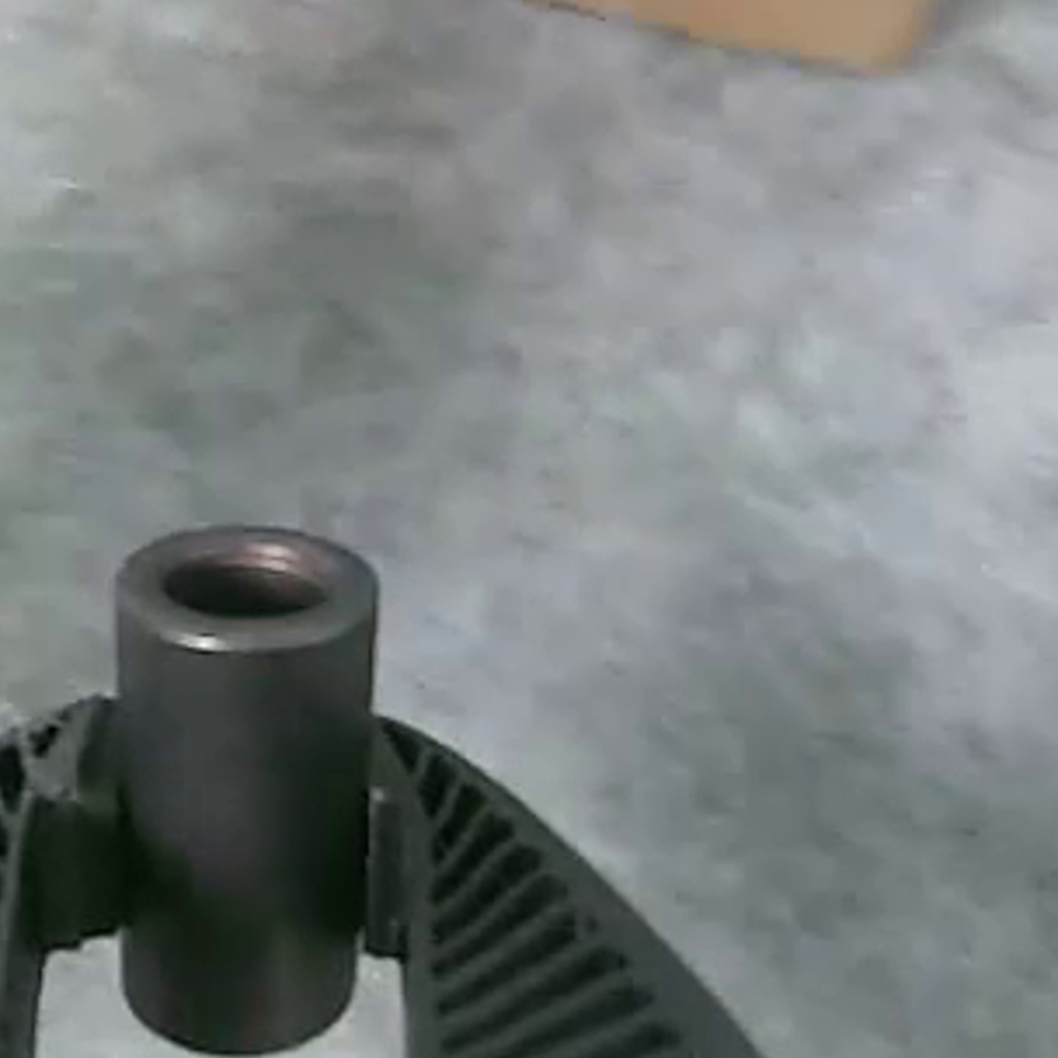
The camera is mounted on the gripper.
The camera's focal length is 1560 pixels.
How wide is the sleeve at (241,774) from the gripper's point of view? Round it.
0.02 m.
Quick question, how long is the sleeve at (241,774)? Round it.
0.04 m.
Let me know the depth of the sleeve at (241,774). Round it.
0.11 m.
